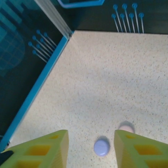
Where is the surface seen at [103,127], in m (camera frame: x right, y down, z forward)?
(0.066, 0.147, 0.454)

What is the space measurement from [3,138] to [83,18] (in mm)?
694

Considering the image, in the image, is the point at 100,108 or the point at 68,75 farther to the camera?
the point at 68,75

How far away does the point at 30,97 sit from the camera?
27.86 inches

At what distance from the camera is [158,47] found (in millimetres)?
488

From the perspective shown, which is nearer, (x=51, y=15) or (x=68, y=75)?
(x=68, y=75)

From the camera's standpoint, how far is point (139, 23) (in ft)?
1.690

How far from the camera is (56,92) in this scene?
62.5 cm

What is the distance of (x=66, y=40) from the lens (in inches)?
30.75

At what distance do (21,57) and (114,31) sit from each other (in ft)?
1.472

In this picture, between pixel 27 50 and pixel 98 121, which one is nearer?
pixel 98 121

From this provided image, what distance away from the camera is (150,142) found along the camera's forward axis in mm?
69

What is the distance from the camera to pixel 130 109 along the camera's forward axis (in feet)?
1.445

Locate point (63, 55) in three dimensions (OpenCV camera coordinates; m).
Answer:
(-0.105, -0.147, 0.714)

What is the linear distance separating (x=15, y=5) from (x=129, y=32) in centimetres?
49.1

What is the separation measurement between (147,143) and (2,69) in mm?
661

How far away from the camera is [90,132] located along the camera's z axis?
468 mm
